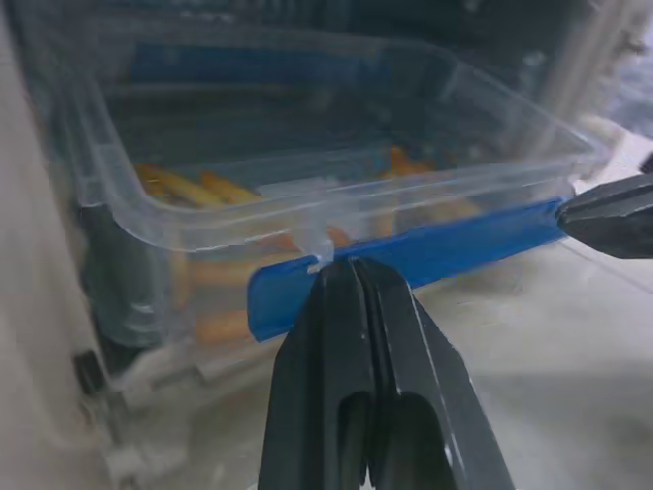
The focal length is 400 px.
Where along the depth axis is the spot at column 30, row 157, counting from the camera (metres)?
About 0.082m from the camera.
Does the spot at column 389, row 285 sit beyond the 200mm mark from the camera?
no
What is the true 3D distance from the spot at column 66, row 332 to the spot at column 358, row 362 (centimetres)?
Roughly 9.0cm in a straight line.
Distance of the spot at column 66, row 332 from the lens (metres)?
Roughly 0.109m.
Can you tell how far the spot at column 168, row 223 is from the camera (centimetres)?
Roughly 8.8cm from the viewpoint.
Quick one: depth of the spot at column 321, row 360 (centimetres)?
Its depth is about 6.3cm.
